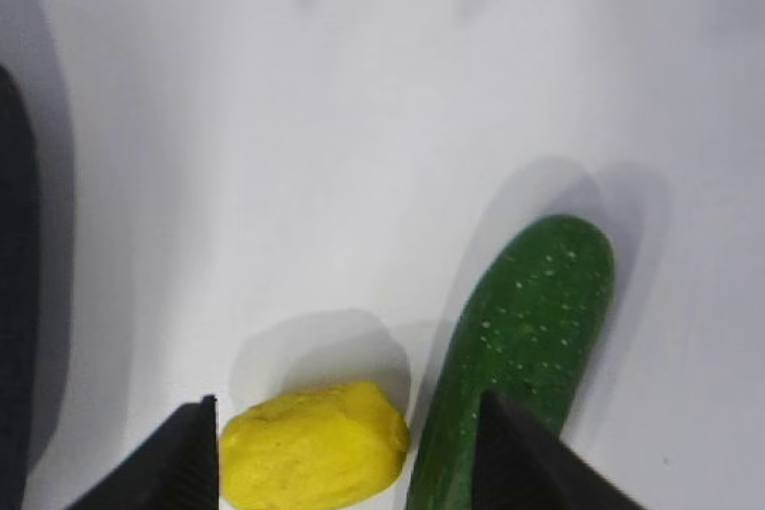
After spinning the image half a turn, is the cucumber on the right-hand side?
no

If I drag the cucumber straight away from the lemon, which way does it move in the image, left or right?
right

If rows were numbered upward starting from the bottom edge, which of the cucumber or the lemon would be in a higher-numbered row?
the cucumber

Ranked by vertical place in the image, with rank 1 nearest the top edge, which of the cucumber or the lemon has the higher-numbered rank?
the lemon

